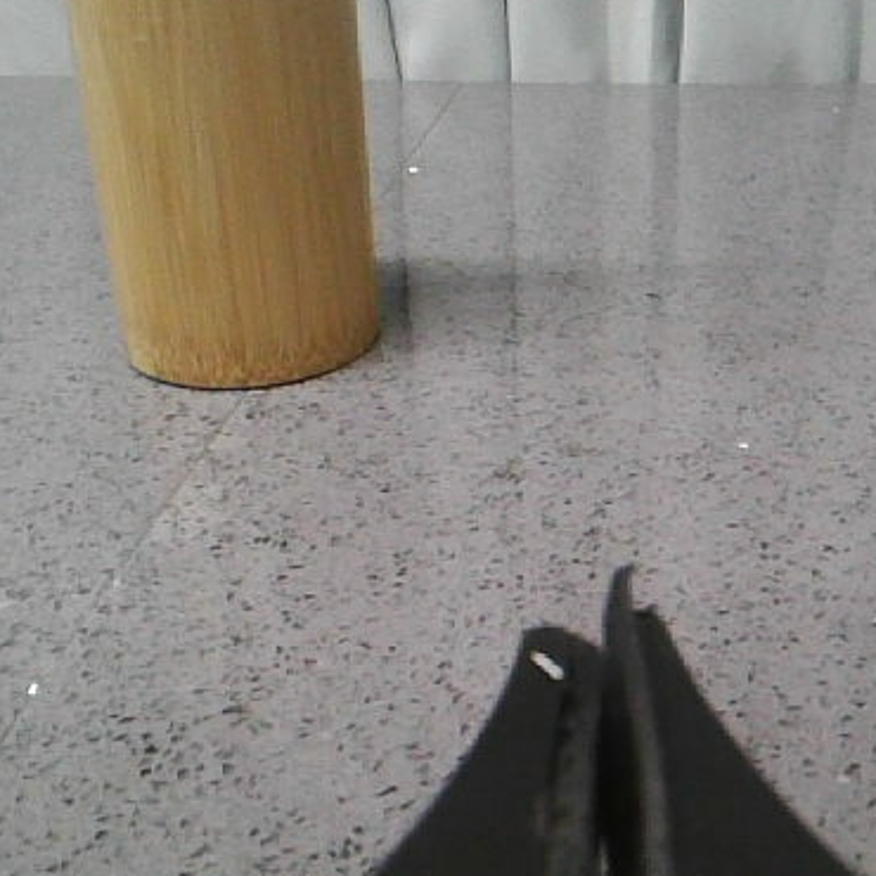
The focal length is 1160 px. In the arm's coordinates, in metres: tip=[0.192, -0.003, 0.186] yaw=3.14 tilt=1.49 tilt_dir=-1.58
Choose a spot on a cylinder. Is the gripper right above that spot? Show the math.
Cylinder: at (230, 140)
Spot straight below the gripper: below the picture
Offset right in the picture ≈ -0.097 m
Offset up in the picture ≈ 0.228 m
Picture right, in the arm's axes = (cos(yaw), sin(yaw)) = (cos(3.14), sin(3.14)) = (-1.000, 0.002)
Picture up, in the arm's axes = (-sin(yaw), cos(yaw)) = (-0.002, -1.000)
Move = offset right · picture right + offset up · picture up = -0.097 · (-1.000, 0.002) + 0.228 · (-0.002, -1.000) = (0.097, -0.228) m
Target = tip + move = (0.192, -0.003) + (0.097, -0.228) = (0.289, -0.231) m
Distance to move = √(0.097² + (-0.228)²) = 0.248 m
Lined up (within 0.02 m)? 0.248 ≥ 0.02, so no
